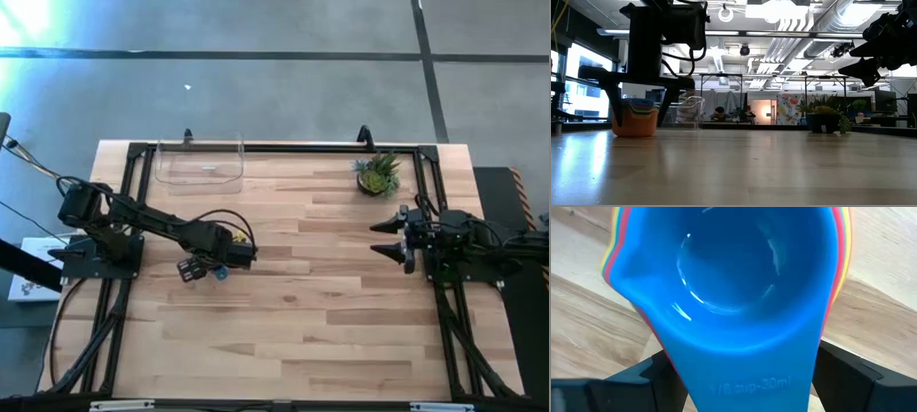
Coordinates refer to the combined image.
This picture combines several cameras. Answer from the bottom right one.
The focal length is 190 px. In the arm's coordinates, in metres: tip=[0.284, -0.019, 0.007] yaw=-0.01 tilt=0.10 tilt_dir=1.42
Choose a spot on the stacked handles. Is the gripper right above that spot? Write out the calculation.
Stacked handles: at (745, 377)
Spot straight below the gripper: (752, 343)
Gap right in the picture ≈ -0.007 m
Gap up in the picture ≈ 0.009 m (measured in the arm's xy plane; from this camera angle, the point appears below the landing spot)
Picture right, in the arm's axes = (cos(yaw), sin(yaw)) = (cos(-0.01), sin(-0.01)) = (1.000, -0.010)
Picture up, in the arm's axes = (-sin(yaw), cos(yaw)) = (0.010, 1.000)
Move = gap right × picture right + gap up × picture up = -0.007 × (1.000, -0.010) + 0.009 × (0.010, 1.000) = (-0.007, 0.009) m
New position = tip + move = (0.284, -0.019) + (-0.007, 0.009) = (0.277, -0.010) m
Distance to move = √((-0.007)² + 0.009²) = 0.011 m
Lined up (within 0.02 m)? 0.011 < 0.02, so yes
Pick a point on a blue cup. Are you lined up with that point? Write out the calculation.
Blue cup: at (729, 281)
Spot straight below the gripper: (752, 343)
Gap right in the picture ≈ -0.013 m
Gap up in the picture ≈ 0.036 m
Picture right, in the arm's axes = (cos(yaw), sin(yaw)) = (cos(-0.01), sin(-0.01)) = (1.000, -0.010)
Picture up, in the arm's axes = (-sin(yaw), cos(yaw)) = (0.010, 1.000)
Move = gap right × picture right + gap up × picture up = -0.013 × (1.000, -0.010) + 0.036 × (0.010, 1.000) = (-0.013, 0.036) m
New position = tip + move = (0.284, -0.019) + (-0.013, 0.036) = (0.271, 0.017) m
Distance to move = √((-0.013)² + 0.036²) = 0.038 m
Lined up (within 0.02 m)? 0.038 ≥ 0.02, so no
